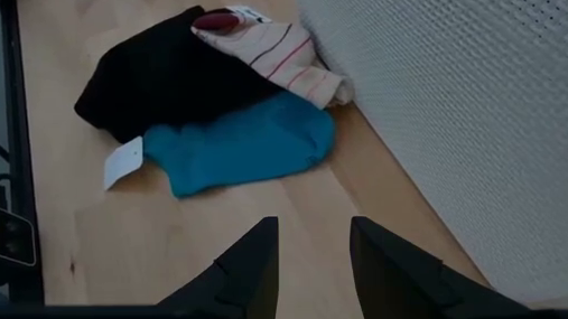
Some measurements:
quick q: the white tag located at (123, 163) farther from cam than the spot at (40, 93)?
no

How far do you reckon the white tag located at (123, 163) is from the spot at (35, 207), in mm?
92 mm

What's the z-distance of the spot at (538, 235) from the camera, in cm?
It's about 19.7 cm away.

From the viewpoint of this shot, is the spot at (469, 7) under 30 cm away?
yes

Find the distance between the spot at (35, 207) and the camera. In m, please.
Somewhere near 0.323 m.

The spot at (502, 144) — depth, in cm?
Looks like 18.9 cm.

